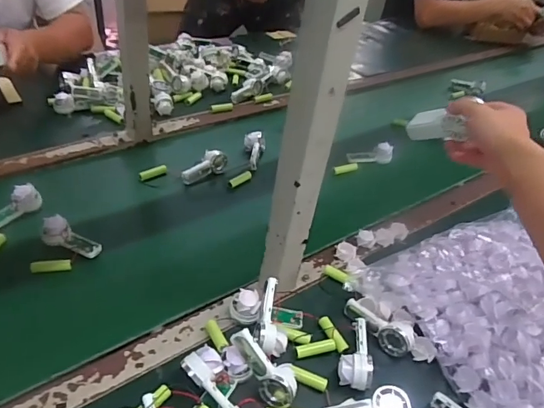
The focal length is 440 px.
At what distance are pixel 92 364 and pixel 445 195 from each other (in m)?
0.652

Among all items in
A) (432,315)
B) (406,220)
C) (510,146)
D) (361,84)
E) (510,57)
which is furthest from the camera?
(510,57)

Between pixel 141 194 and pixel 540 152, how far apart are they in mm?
564

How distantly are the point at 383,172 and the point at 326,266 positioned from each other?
33.9cm

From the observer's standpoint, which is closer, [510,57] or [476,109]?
[476,109]

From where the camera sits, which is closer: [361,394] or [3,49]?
[361,394]

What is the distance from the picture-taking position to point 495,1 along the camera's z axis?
1.389 metres

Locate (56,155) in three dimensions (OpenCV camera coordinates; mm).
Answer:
(-379, -86, 770)

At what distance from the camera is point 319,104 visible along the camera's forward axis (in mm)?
418

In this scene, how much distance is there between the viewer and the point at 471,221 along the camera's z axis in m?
0.711

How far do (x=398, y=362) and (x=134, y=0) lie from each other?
2.100ft

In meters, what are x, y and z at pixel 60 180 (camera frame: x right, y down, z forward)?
(-0.355, -0.040, 0.734)

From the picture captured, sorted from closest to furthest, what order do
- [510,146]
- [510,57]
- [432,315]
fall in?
1. [510,146]
2. [432,315]
3. [510,57]

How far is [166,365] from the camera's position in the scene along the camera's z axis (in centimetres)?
49.8

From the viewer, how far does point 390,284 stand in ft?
1.987

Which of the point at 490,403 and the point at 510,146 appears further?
the point at 490,403

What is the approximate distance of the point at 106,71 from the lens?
973 mm

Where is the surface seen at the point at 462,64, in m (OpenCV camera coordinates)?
(0.576, -0.422, 1.382)

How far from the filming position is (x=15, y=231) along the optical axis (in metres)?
0.629

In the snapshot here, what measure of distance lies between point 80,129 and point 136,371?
56.3 cm

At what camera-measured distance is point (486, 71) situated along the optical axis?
4.440ft

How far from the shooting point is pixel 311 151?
45.1 cm

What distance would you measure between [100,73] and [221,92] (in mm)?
264
